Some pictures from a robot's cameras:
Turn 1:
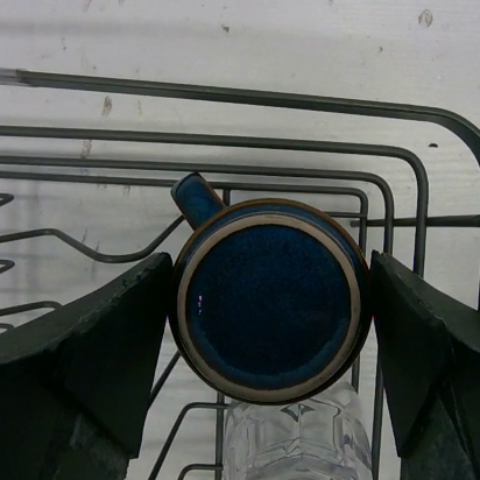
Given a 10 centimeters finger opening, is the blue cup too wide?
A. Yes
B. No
B

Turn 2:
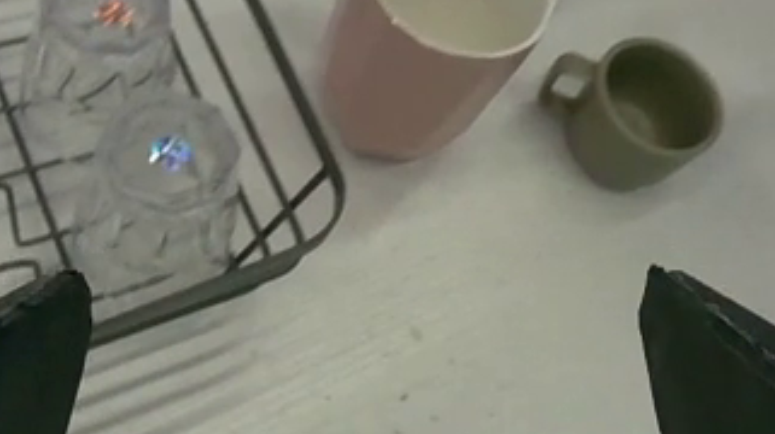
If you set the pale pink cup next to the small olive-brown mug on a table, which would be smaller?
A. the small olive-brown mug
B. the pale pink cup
A

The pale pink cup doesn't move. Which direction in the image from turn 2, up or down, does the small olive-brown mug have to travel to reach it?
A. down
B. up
B

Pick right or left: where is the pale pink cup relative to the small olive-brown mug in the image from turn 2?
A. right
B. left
B

